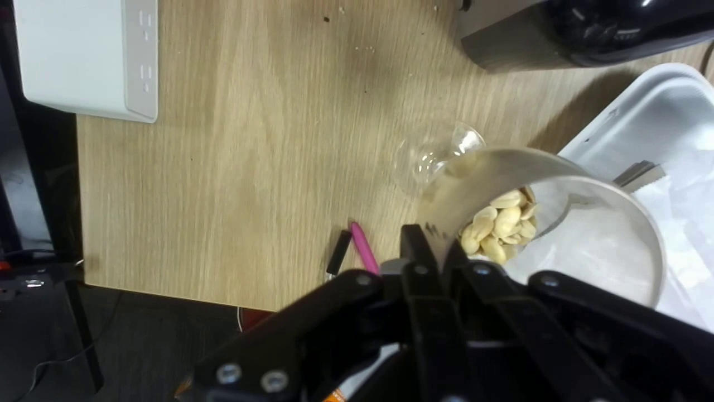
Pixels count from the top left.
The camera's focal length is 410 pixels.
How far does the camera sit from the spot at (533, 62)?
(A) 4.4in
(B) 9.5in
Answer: (B)
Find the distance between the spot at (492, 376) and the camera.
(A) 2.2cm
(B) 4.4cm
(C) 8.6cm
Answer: (C)
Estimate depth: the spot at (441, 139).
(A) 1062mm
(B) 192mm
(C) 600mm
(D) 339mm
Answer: (D)
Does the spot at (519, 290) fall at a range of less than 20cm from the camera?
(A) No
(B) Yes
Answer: (B)
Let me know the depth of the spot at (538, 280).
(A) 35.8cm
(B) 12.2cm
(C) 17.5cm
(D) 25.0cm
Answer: (B)
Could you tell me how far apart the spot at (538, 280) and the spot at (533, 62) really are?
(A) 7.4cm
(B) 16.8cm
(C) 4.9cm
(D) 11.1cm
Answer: (B)
